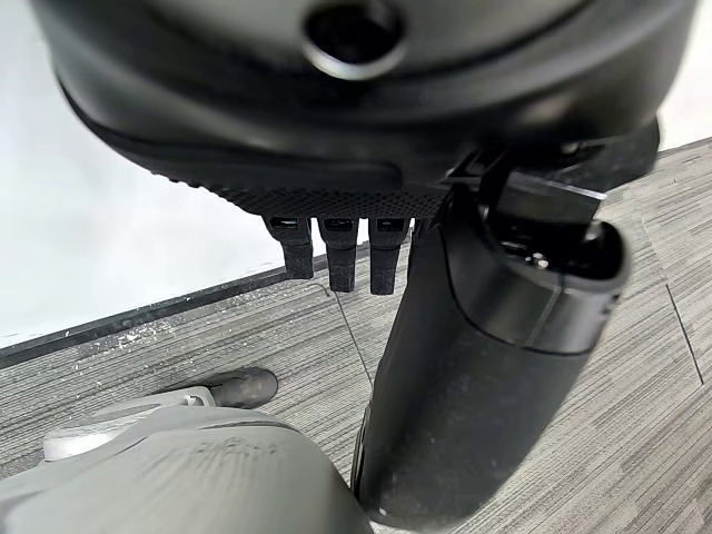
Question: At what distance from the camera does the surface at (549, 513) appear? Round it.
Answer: roughly 75 centimetres

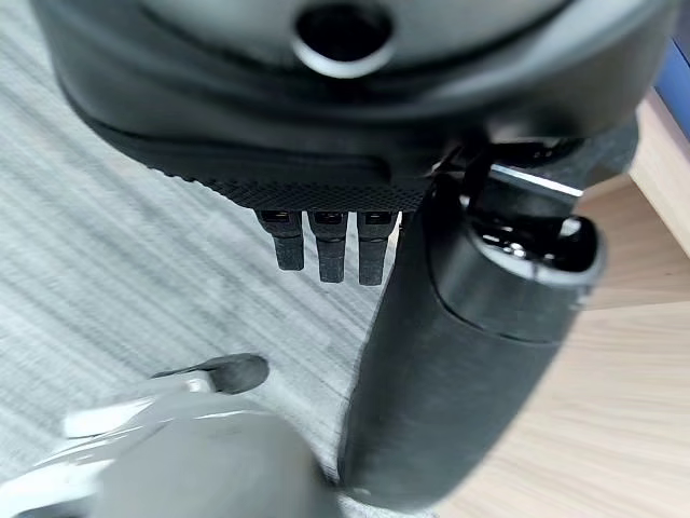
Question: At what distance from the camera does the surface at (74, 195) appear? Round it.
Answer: roughly 52 centimetres

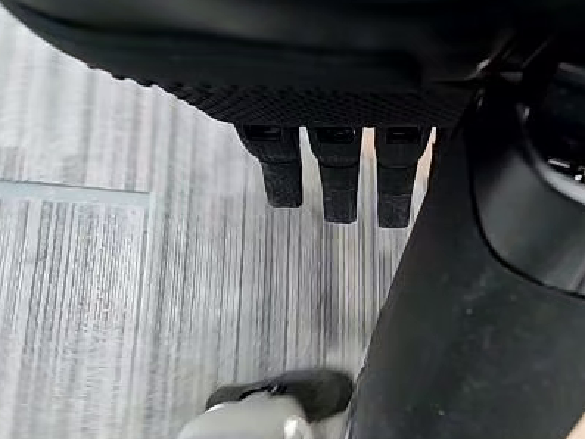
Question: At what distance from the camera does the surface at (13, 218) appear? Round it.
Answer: roughly 63 centimetres

